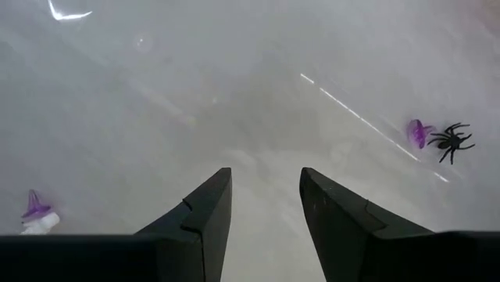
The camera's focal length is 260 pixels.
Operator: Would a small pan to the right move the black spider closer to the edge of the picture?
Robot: no
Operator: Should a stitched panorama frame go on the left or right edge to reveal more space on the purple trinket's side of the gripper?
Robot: right
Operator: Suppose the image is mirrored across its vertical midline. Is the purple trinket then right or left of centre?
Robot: left
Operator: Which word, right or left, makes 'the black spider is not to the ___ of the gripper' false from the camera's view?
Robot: right
